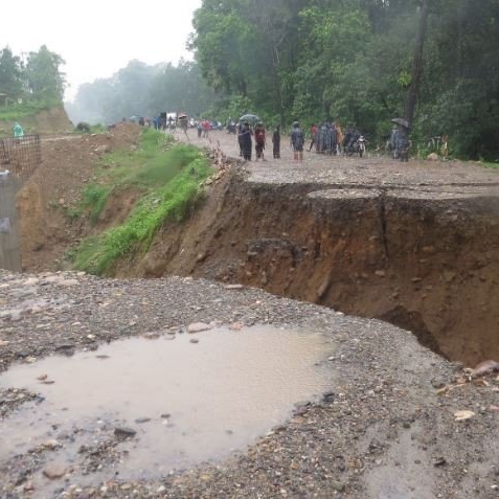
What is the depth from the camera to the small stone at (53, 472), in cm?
431.2
